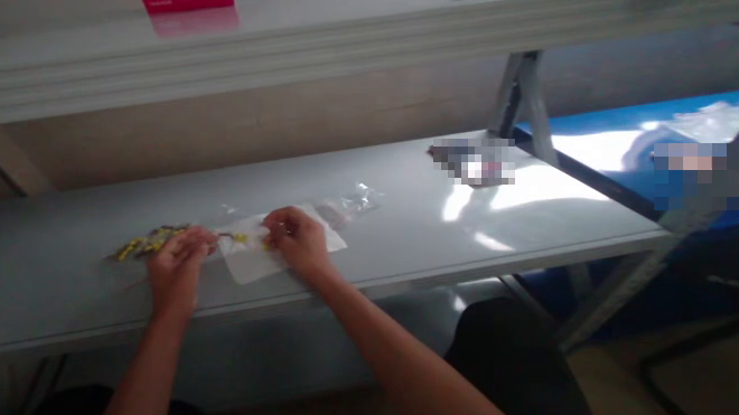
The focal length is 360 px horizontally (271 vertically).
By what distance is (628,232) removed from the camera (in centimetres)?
63.8

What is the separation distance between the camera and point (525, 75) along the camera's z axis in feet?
2.417

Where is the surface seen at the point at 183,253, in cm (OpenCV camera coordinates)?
(-26.0, 8.9, 49.1)

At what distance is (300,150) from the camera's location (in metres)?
0.960

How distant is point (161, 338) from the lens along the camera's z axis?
38.5 centimetres

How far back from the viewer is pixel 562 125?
0.834 m

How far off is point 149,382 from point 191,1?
1.750 ft

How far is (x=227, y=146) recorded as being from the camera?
2.843 ft

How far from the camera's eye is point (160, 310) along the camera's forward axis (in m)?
0.410

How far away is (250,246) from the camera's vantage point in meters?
0.548

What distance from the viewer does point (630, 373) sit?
1098 millimetres

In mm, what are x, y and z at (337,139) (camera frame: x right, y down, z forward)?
(-86, -250, 984)

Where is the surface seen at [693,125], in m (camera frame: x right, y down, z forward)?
(0.640, -0.237, 0.871)

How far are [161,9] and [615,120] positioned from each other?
925 mm

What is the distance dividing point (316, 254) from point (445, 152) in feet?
1.509
